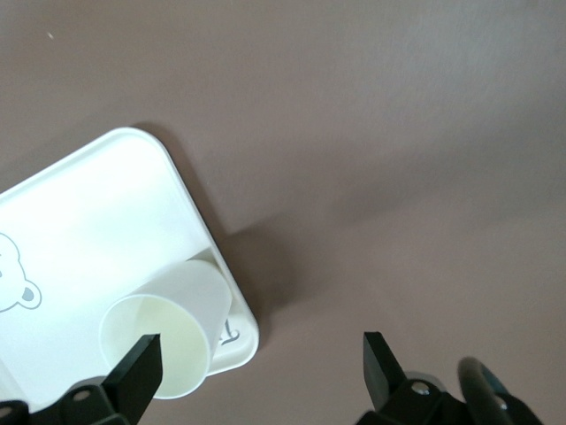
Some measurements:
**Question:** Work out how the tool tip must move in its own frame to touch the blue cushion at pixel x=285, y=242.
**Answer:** This photo doesn't show any blue cushion.

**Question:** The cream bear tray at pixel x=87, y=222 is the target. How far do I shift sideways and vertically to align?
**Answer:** Along its own axes, the gripper should go toward the cream bear tray at pixel x=87, y=222 by 15.4 cm left and 3.8 cm up.

